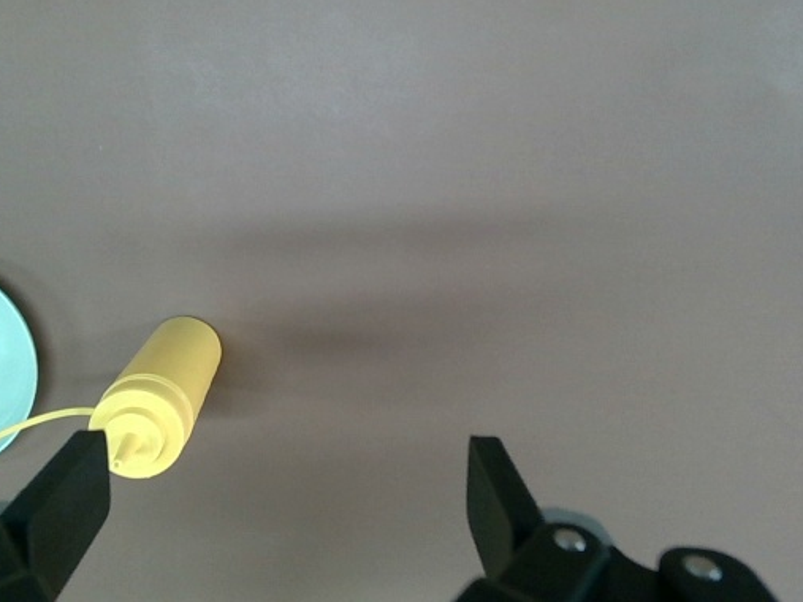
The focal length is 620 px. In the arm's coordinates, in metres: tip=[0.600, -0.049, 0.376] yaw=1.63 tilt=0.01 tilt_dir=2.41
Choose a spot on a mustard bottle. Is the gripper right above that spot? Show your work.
Mustard bottle: at (160, 396)
Where the gripper would land: (315, 246)
Offset right in the image ≈ -0.099 m
Offset up in the image ≈ -0.073 m
Image right, in the arm's axes = (cos(yaw), sin(yaw)) = (cos(1.63), sin(1.63)) = (-0.059, 0.998)
Image up, in the arm's axes = (-sin(yaw), cos(yaw)) = (-0.998, -0.059)
Move = offset right × image right + offset up × image up = -0.099 × (-0.059, 0.998) + (-0.073) × (-0.998, -0.059) = (0.079, -0.094) m
Target = tip + move = (0.600, -0.049) + (0.079, -0.094) = (0.679, -0.143) m
Distance to move = √(0.079² + (-0.094)²) = 0.123 m
Lined up (within 0.02 m)? 0.123 ≥ 0.02, so no
